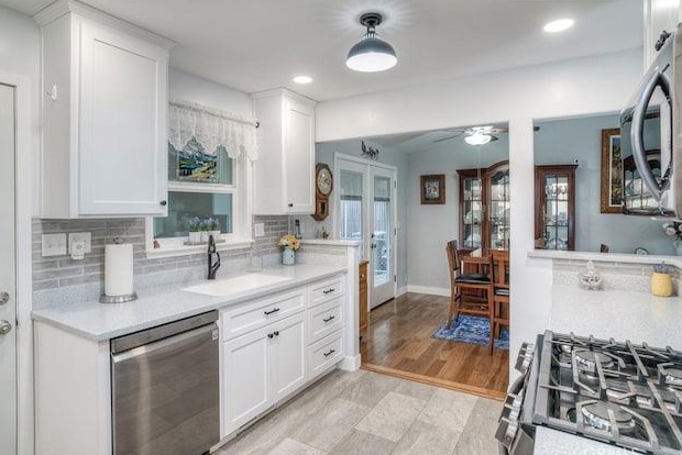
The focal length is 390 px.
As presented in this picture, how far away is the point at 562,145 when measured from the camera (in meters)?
4.99

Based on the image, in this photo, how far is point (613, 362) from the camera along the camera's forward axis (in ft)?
3.72

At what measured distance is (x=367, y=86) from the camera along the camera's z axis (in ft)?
10.5

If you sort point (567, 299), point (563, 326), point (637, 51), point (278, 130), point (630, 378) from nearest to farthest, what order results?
1. point (630, 378)
2. point (563, 326)
3. point (567, 299)
4. point (637, 51)
5. point (278, 130)

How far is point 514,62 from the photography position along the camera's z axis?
2687 mm

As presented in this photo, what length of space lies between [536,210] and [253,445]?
4.28 metres

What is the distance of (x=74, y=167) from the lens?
188 cm

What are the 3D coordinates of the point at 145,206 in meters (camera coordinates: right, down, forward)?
(-1.09, -0.12, 2.17)

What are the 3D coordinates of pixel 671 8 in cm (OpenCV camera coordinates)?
(85, -56, 100)

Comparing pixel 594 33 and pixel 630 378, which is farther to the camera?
pixel 594 33

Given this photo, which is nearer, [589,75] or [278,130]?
[589,75]

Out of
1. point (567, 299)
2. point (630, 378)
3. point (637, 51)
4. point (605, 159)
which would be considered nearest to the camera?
point (630, 378)

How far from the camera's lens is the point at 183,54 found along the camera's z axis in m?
2.52

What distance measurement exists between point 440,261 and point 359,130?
11.1 ft

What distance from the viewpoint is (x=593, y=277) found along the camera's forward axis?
2339 millimetres

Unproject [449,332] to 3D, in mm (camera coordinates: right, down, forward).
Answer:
(1229, 1192, 4413)

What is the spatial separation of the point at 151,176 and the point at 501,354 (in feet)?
11.2

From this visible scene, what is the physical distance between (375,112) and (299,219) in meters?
1.26

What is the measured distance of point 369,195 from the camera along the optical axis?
5.24 meters

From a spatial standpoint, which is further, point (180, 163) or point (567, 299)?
point (180, 163)

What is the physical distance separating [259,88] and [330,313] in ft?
6.36

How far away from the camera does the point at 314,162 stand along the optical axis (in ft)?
11.8

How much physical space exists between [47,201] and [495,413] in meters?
2.98
